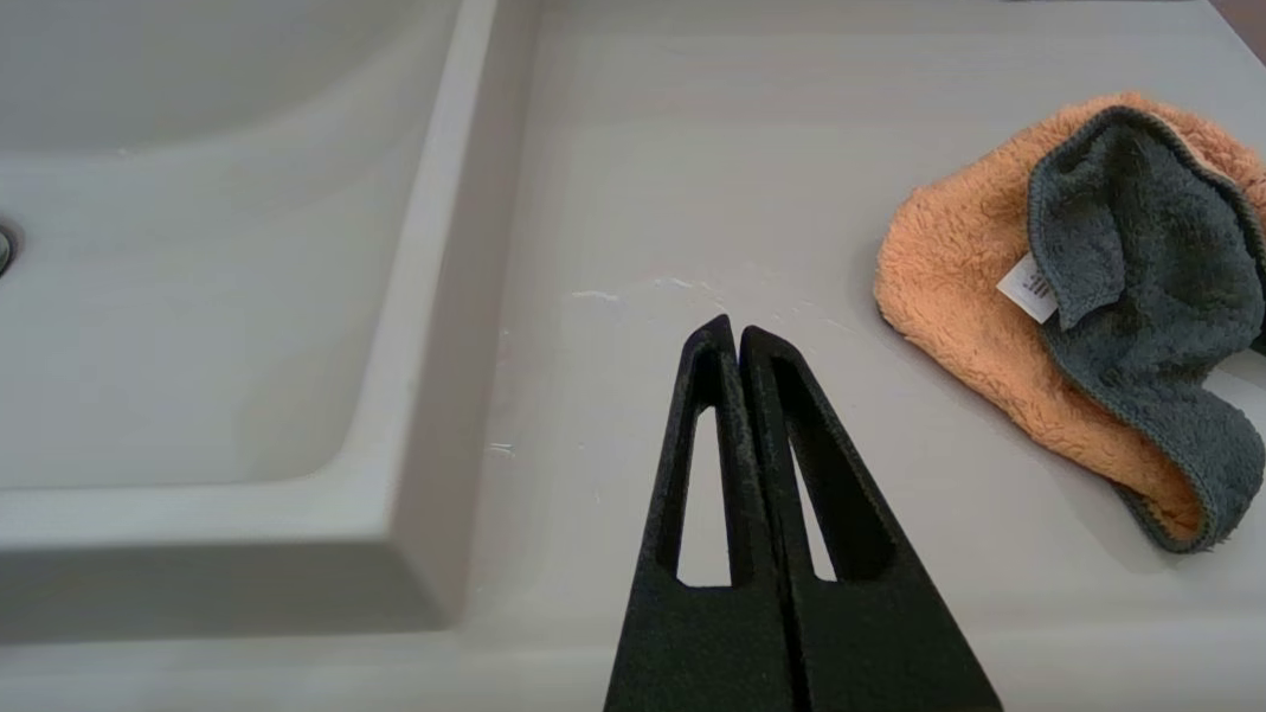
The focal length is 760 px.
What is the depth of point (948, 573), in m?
0.223
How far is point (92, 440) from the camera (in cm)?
29.1
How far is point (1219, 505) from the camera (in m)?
0.207
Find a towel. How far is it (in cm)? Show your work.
Position in the image: (1193, 271)
Opposite edges: (1031, 436), (1258, 160)
Size in the image = √((1258 − 1031)² + (436 − 160)²) = 357 px
Real size ≈ 12.2 cm
Depth = focal length × real size / size in the image = 760 × 12.2 / 357 = 26.0 cm
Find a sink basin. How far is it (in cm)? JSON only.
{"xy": [209, 123], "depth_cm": 39.0}
